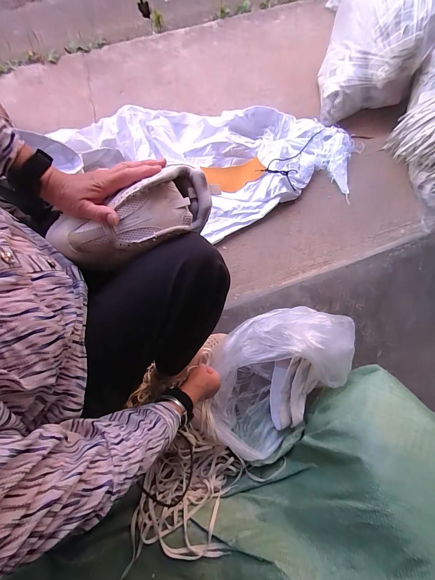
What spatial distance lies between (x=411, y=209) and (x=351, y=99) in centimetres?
43.7

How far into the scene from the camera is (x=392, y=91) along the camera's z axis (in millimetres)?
913

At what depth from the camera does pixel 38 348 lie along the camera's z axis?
0.246m

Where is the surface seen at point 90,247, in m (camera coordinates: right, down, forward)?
(-0.183, -0.059, 0.372)

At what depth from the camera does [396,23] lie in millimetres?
827

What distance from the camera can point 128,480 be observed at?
0.992 feet

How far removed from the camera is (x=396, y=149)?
928mm

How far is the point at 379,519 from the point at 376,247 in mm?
725

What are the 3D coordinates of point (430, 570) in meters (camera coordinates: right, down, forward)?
(0.319, 0.421, 0.367)

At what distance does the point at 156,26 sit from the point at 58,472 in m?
1.582

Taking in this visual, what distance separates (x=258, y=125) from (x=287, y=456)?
1.045 meters

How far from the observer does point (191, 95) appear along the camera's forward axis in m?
1.072

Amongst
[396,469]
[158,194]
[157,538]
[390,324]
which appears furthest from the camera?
[390,324]

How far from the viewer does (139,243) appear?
0.376 metres

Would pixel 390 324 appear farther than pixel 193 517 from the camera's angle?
Yes

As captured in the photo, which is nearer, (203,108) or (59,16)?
(203,108)

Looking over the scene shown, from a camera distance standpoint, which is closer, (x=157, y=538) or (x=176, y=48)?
(x=157, y=538)

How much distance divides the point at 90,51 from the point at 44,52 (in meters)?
0.187

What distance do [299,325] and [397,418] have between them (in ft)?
0.855

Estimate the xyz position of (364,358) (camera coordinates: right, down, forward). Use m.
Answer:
(0.430, 0.204, 0.751)

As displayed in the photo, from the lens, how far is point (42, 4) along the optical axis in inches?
47.79

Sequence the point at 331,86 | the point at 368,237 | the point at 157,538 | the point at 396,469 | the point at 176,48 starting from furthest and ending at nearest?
the point at 176,48 > the point at 331,86 > the point at 368,237 > the point at 157,538 > the point at 396,469

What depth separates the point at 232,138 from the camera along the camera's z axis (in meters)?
0.914
